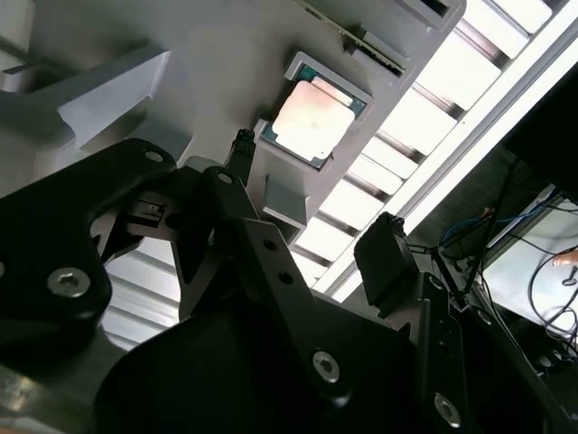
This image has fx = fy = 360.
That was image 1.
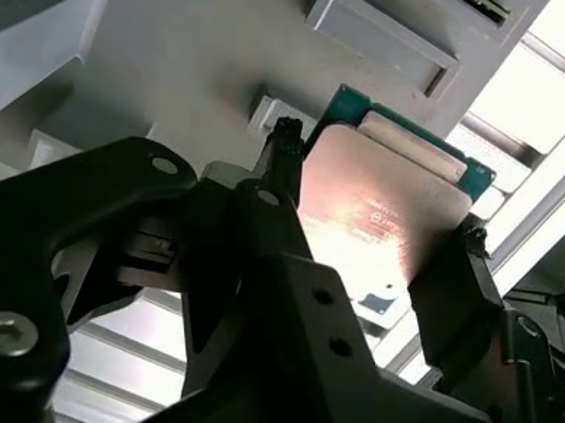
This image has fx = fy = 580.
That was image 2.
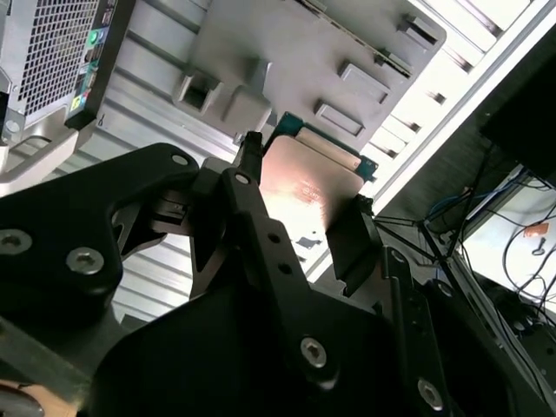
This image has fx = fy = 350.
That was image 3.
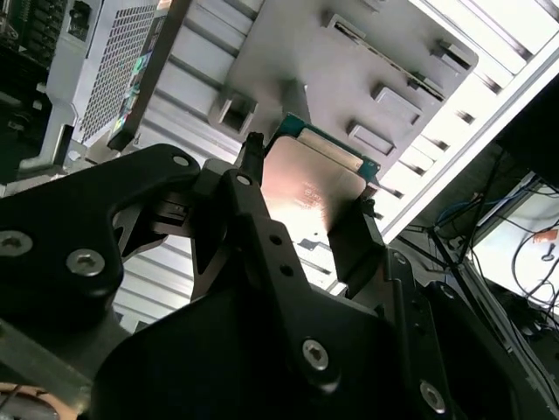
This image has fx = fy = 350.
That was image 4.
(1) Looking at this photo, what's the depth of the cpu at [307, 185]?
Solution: About 14.1 cm.
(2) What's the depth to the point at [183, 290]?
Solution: 54.9 cm or so.
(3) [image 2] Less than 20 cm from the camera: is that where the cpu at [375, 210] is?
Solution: Yes.
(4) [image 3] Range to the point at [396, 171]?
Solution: That's 43.2 cm.
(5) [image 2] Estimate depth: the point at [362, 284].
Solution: Around 15.2 cm.
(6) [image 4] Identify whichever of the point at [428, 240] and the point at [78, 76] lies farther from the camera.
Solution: The point at [428, 240] is further away.
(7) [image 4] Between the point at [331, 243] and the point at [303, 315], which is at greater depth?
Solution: The point at [331, 243] is further away.
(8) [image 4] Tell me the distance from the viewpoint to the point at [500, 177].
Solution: 136.3 cm or so.
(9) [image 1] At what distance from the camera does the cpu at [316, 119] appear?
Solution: About 22.7 cm from the camera.
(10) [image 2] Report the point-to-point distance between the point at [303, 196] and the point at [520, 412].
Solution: About 7.3 cm apart.
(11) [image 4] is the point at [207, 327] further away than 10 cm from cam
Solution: No.
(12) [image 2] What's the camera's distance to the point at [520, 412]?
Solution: Depth: 8.4 cm.
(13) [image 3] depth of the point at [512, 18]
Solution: Close to 33.7 cm.
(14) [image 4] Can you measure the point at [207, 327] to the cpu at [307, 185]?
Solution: It comes to 8.5 cm.
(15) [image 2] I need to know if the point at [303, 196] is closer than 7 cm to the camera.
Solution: No.
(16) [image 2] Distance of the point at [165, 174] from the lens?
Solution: 10.7 cm.
